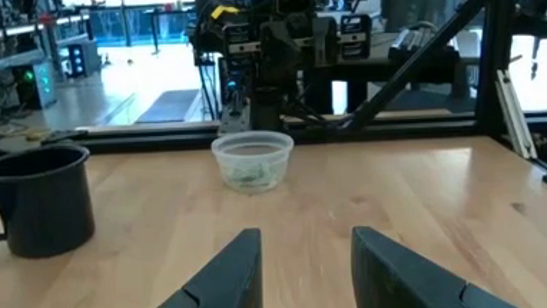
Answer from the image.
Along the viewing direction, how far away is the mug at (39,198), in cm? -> Estimated at 43.5 centimetres.
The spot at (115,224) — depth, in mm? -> 518 millimetres, roughly.
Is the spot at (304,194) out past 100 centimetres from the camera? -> nope
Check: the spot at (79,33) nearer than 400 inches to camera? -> yep
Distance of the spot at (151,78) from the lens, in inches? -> Maybe 191.6 inches.
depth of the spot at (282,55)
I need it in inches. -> 22.3 inches from the camera.
